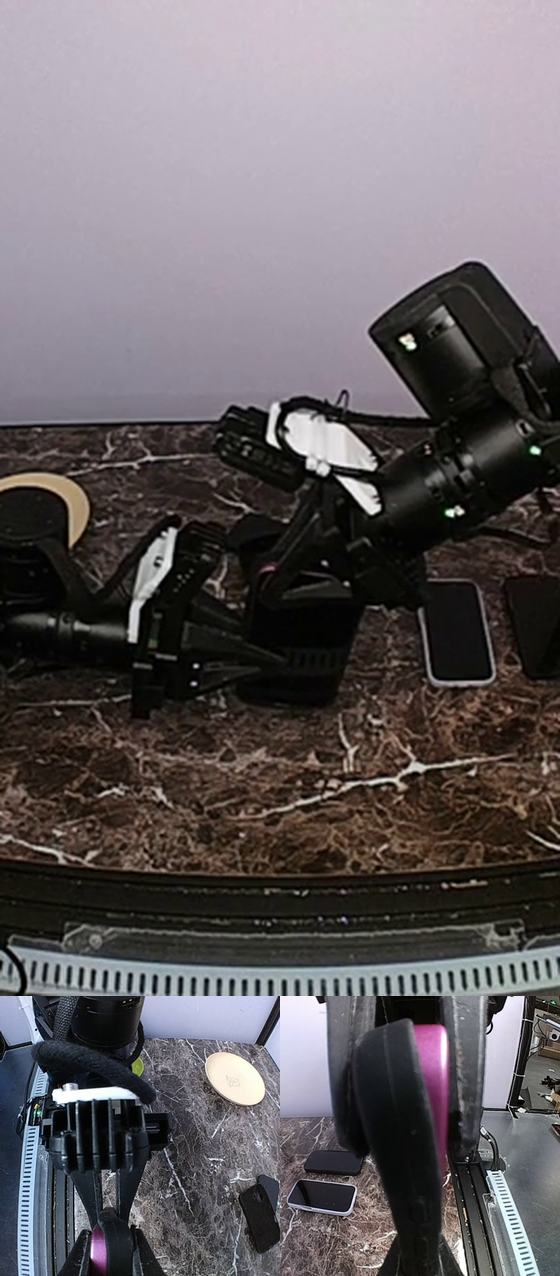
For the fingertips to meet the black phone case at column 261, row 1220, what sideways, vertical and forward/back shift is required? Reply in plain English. The move is 0.325 m right, 0.217 m down and 0.152 m forward.
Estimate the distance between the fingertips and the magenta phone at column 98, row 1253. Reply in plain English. 0.024 m.
